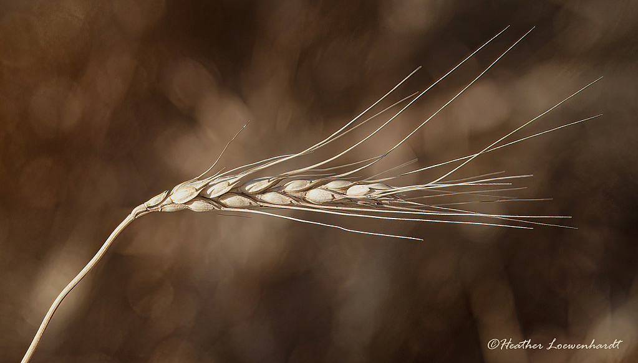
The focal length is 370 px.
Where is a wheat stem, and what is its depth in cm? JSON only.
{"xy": [79, 278], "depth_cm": 8.7}
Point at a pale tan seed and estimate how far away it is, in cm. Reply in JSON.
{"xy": [237, 201], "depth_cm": 9.4}
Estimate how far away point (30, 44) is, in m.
0.132
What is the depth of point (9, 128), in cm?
13.3
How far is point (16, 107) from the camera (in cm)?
13.3
